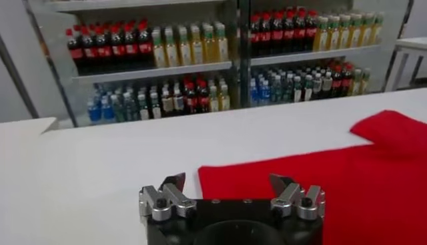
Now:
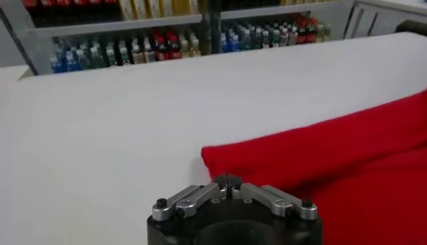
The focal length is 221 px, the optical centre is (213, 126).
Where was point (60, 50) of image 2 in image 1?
[97, 95]
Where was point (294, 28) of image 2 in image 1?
[328, 73]
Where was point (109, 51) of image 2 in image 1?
[140, 96]
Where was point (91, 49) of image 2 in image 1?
[124, 94]
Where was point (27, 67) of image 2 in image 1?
[53, 119]
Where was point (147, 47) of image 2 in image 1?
[177, 92]
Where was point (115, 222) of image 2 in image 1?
out of view
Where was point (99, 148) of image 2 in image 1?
[95, 228]
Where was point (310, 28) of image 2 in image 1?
[346, 73]
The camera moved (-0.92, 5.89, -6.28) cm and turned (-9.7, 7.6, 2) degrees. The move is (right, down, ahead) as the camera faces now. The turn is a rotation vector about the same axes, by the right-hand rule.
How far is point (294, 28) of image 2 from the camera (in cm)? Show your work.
Same point in image 1: (328, 73)
Lens distortion: small
With the camera's turn undone = (328, 73) rotated by (9.7, -7.6, -2) degrees = (296, 32)
Shift in y = 32 - 28 = 4 px, too small to triangulate
Estimated depth ≈ 150.3 cm
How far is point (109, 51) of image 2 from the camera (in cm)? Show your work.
Same point in image 1: (140, 96)
Lens distortion: small
With the camera's turn undone = (140, 96) rotated by (9.7, -7.6, -2) degrees = (100, 57)
Shift in x = 100 - 109 = -9 px, too small to triangulate
Estimated depth ≈ 124.8 cm
